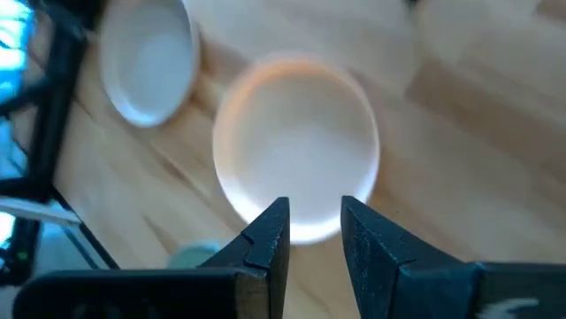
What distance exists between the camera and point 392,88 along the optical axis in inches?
10.14

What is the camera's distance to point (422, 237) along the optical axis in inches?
10.14

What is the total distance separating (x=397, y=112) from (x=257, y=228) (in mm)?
219

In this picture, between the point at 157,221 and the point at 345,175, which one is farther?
the point at 157,221

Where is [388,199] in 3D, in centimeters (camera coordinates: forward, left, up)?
(26.8, -9.3, -3.8)

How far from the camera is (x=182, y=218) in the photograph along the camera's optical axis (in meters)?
0.40

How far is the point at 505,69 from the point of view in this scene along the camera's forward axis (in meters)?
0.22

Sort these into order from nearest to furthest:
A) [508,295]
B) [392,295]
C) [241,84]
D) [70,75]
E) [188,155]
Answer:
1. [508,295]
2. [392,295]
3. [241,84]
4. [188,155]
5. [70,75]

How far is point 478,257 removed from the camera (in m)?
0.24

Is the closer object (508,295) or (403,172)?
(508,295)

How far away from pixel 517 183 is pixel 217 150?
0.29 meters

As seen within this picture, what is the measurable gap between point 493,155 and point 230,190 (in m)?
0.26

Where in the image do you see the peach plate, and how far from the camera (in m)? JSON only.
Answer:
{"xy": [296, 146], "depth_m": 0.306}

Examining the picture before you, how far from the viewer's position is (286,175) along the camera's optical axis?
31.4cm

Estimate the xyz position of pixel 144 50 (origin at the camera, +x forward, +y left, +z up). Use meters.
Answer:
(0.402, 0.204, 0.153)

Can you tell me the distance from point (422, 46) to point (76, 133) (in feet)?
1.83

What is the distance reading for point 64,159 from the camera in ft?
1.74

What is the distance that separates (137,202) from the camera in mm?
441
